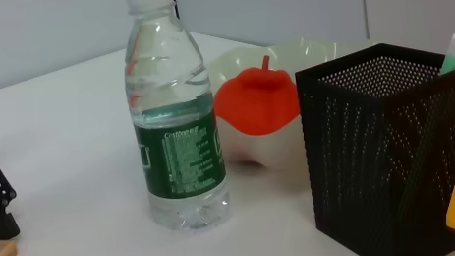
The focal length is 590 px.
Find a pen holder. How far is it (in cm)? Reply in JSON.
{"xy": [377, 106], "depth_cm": 31.2}
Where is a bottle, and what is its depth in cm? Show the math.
Pixel: (167, 83)
Edges: (130, 112), (212, 96)
Span in pixels = sqrt((212 - 130)^2 + (112 - 96)^2) = 84 px
Actual span: about 5.7 cm
Distance from the camera = focal length * actual span / span in pixels = 590 * 5.7 / 84 = 40.0 cm
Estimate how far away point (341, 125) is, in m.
0.342
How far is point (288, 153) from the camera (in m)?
0.445
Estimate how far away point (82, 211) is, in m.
0.485
